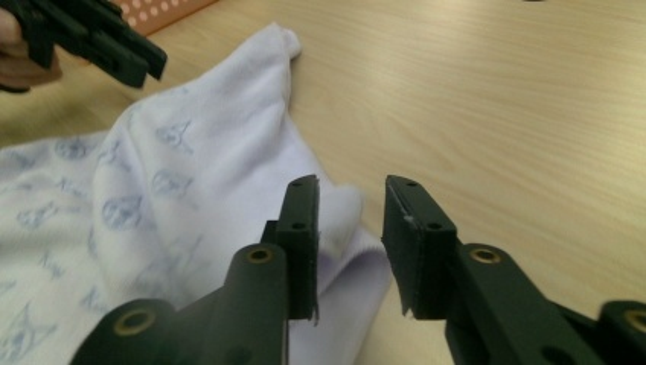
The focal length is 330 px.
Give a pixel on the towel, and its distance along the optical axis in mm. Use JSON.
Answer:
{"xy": [198, 152], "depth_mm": 221}

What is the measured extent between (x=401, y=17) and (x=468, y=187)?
23.6 centimetres

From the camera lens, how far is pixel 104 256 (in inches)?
7.05

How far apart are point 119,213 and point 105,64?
11.7 cm

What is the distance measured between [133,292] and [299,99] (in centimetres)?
19.1

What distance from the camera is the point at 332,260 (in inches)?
6.04

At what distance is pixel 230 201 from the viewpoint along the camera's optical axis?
0.202 m

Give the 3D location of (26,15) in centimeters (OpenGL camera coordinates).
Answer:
(-19.4, 10.9, -21.7)

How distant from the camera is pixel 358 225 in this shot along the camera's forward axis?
0.189 meters

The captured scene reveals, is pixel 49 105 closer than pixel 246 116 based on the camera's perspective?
No

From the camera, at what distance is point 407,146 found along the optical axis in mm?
234

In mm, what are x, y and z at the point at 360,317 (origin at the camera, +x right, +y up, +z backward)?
(19, -67, -163)

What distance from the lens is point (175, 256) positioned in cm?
17.5

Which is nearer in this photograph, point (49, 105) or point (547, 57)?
point (547, 57)

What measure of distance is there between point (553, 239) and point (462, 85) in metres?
0.143

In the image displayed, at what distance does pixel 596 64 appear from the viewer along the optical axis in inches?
10.32

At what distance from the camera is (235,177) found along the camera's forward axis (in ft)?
0.698

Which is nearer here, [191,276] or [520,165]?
[191,276]
